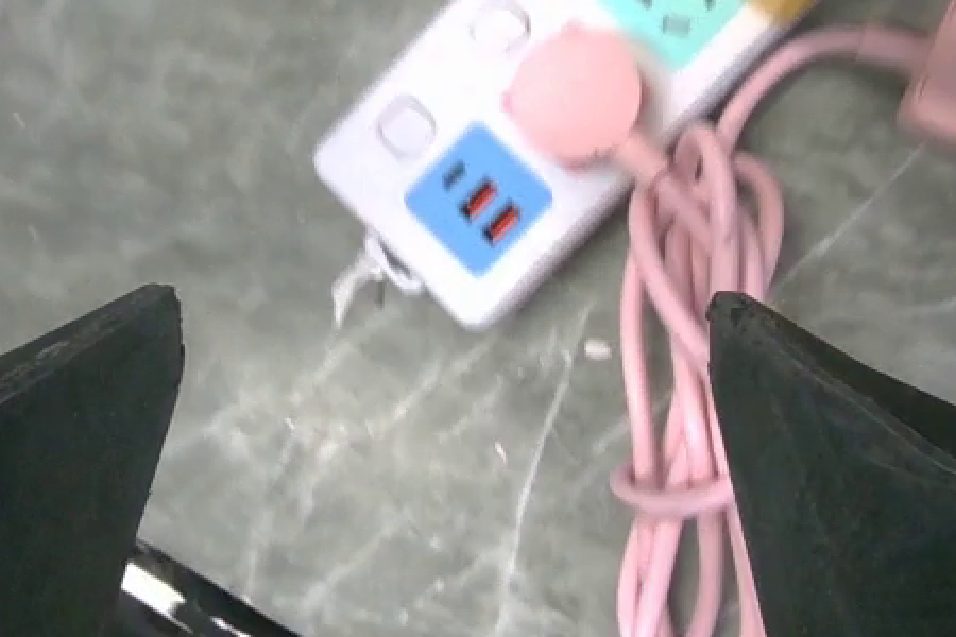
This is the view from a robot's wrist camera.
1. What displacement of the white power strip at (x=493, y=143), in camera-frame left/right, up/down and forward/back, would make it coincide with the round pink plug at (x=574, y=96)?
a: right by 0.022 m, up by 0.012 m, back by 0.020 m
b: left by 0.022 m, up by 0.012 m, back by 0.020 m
a
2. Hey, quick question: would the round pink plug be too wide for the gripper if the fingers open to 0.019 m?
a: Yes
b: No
a
